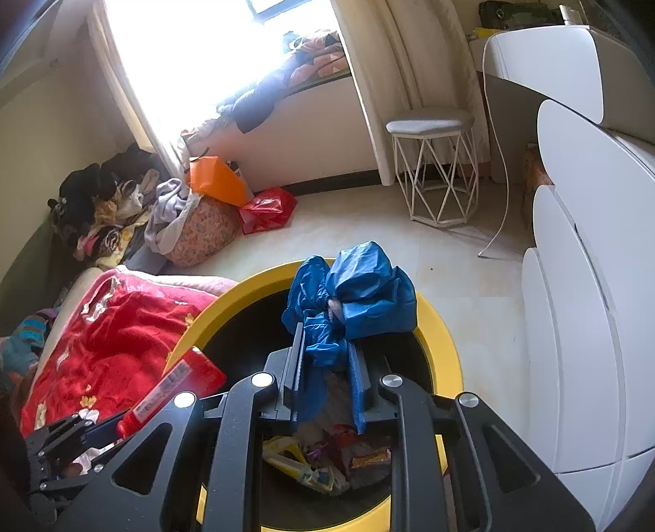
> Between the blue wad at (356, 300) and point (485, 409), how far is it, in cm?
6.8
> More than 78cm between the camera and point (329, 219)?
Yes
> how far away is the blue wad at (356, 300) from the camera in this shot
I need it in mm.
106
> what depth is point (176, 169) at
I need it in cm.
154.7
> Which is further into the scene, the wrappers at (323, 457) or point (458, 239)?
point (458, 239)
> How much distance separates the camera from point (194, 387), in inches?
5.2
